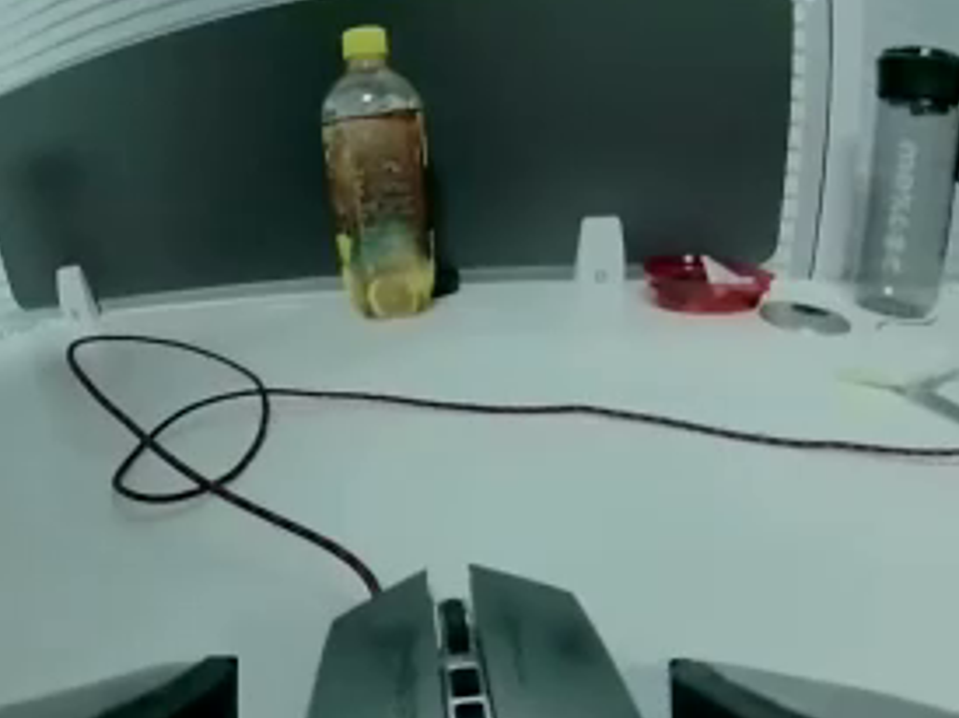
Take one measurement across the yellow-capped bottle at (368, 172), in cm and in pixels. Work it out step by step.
Real size ≈ 7.2 cm
Endpoints: (328, 176), (429, 167)
Size in the image = √((429 - 328)² + (176 - 167)²) = 101 px
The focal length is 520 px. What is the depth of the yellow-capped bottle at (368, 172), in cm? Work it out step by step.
Depth = focal length · real size / size in the image = 520 · 7.2 / 101 = 37.1 cm
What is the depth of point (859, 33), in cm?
32.9
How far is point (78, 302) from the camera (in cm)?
50.4
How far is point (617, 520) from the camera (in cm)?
17.9
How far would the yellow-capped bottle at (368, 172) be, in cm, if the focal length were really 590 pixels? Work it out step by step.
Depth = focal length · real size / size in the image = 590 · 7.2 / 101 = 42.1 cm
